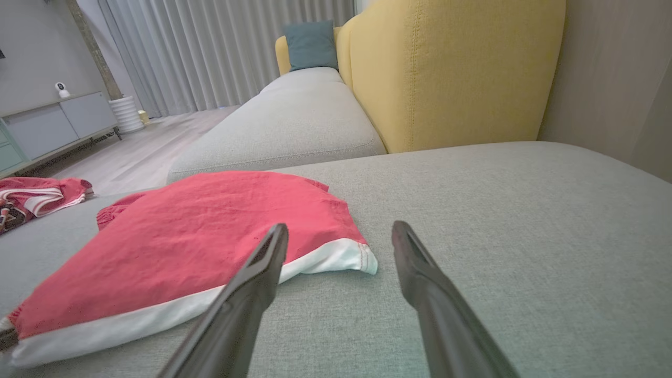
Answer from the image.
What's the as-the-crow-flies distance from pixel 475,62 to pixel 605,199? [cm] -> 32.6cm
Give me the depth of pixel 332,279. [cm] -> 20.3cm
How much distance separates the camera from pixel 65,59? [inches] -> 94.2in
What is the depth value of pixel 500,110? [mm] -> 499mm
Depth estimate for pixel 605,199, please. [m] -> 0.251m
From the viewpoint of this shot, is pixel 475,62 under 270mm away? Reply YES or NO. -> NO
